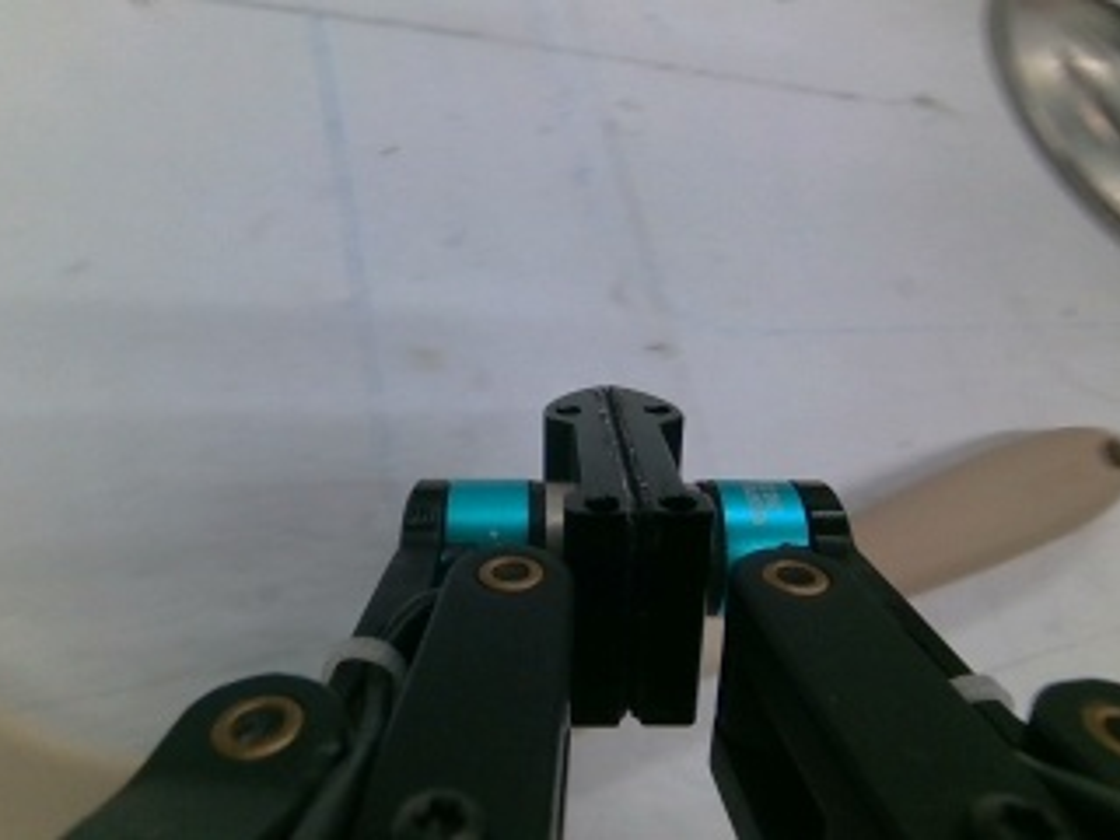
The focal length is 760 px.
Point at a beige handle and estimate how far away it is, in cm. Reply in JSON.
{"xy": [1020, 495], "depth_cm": 17.7}
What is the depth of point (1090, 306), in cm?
23.1
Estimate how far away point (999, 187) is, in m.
0.236
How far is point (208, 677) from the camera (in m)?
0.107
